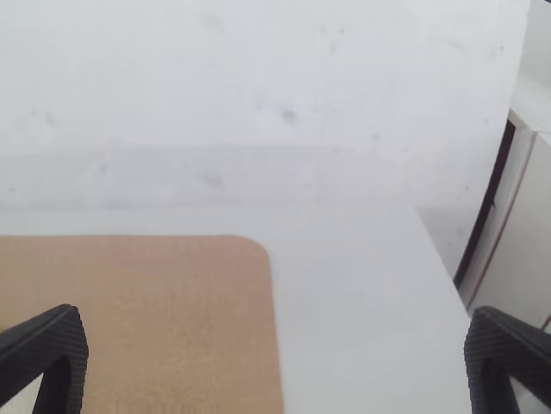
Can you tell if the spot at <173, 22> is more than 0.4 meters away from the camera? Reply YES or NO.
YES
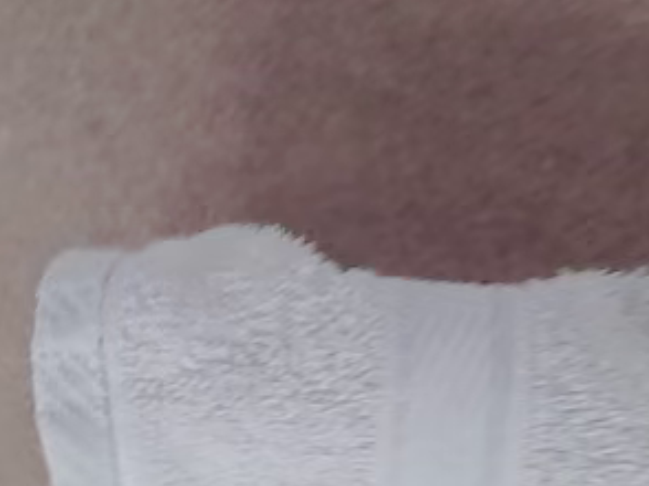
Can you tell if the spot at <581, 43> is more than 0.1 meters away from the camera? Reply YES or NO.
YES
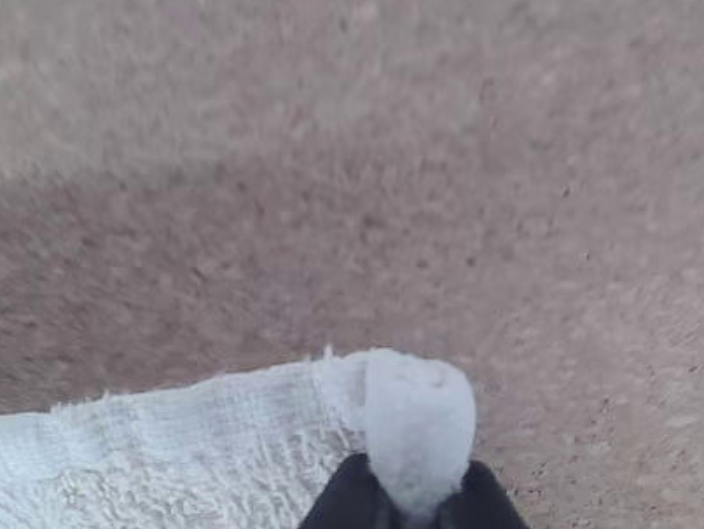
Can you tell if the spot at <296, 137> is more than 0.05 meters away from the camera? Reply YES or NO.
YES
